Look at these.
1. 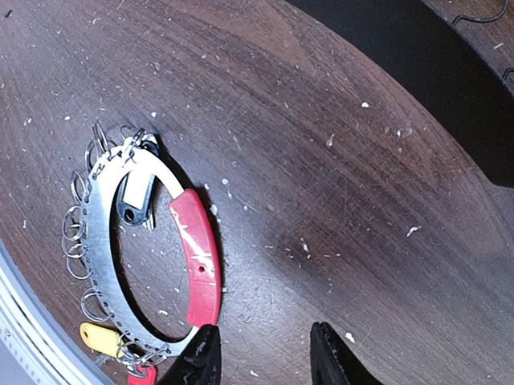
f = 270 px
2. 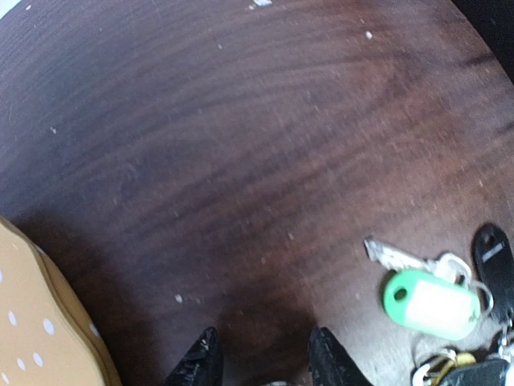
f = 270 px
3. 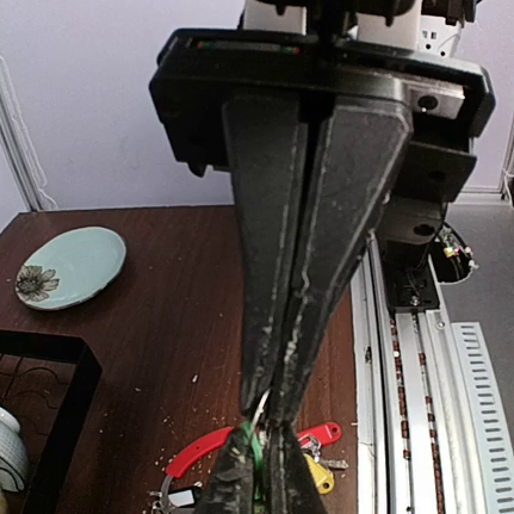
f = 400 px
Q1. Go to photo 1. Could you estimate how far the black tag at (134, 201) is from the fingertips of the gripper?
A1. about 3.9 in

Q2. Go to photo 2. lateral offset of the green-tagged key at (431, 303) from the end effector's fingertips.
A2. 2.5 in to the right

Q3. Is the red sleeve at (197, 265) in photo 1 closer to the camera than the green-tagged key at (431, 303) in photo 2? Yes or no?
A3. no

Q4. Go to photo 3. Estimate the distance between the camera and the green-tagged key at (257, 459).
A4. about 3.0 in

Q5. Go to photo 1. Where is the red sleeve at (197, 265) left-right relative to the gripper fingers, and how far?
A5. 1.3 in to the left

